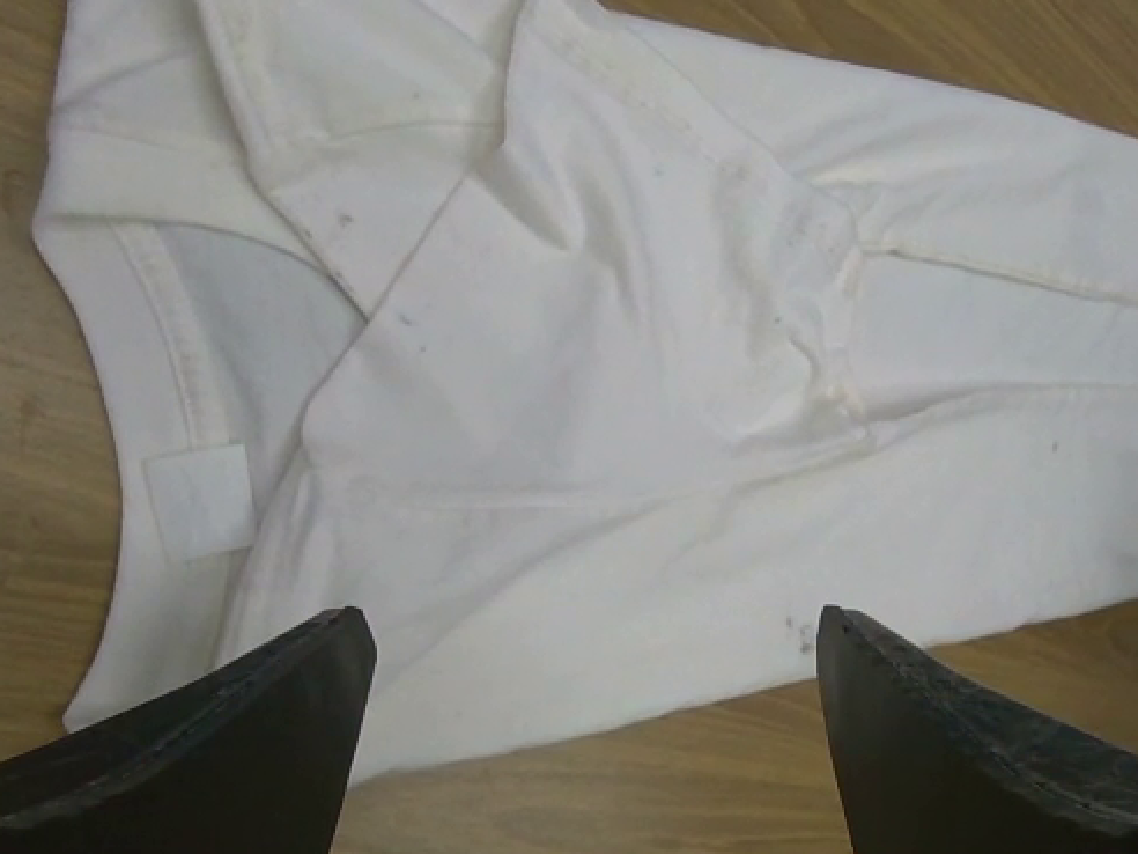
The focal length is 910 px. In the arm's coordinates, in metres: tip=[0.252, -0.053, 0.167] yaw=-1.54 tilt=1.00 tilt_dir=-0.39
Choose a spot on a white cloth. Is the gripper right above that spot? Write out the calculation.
White cloth: pixel (671, 339)
Where the gripper would land: (339, 574)
Gap right in the image ≈ 0.128 m
Gap up in the image ≈ 0.086 m
Image right, in the arm's axes = (cos(yaw), sin(yaw)) = (cos(-1.54), sin(-1.54)) = (0.031, -1.000)
Image up, in the arm's axes = (-sin(yaw), cos(yaw)) = (1.000, 0.031)
Move = gap right × image right + gap up × image up = 0.128 × (0.031, -1.000) + 0.086 × (1.000, 0.031) = (0.090, -0.125) m
Goal = tip + move = (0.252, -0.053) + (0.090, -0.125) = (0.342, -0.178) m
Distance to move = √(0.090² + (-0.125)²) = 0.154 m
Lined up (within 0.02 m)? 0.154 ≥ 0.02, so no
